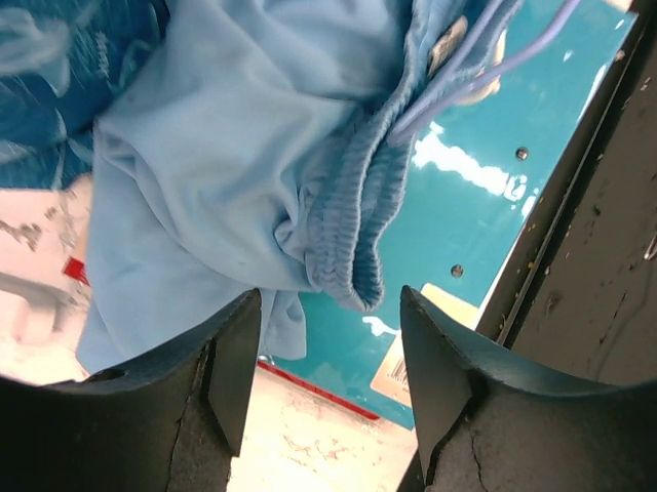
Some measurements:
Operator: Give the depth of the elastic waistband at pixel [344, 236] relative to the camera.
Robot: 18.9 cm
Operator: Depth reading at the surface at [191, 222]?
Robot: 19.5 cm
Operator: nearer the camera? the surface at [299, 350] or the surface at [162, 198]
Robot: The surface at [162, 198]
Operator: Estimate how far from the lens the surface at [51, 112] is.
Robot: 18.4 cm
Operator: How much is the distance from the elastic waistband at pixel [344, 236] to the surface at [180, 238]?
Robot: 8.4 cm
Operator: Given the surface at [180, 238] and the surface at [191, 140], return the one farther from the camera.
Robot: The surface at [180, 238]
